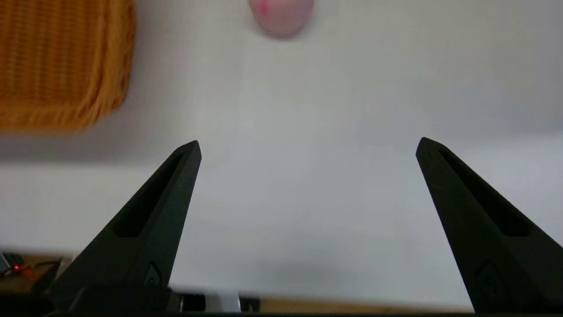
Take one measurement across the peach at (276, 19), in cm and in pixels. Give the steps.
Actual size ≈ 5.5 cm
Opposite edges: (254, 19), (308, 19)
Apparent size = 308 - 254 = 54 px
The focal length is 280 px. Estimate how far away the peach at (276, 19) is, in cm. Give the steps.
Depth = focal length × actual size / apparent size = 280 × 5.5 / 54 = 28.5 cm
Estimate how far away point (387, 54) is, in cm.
31.3
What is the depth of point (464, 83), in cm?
31.4
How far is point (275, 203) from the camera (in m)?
0.289
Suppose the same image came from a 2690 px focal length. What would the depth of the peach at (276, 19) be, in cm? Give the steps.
Depth = focal length × actual size / apparent size = 2690 × 5.5 / 54 = 274.0 cm
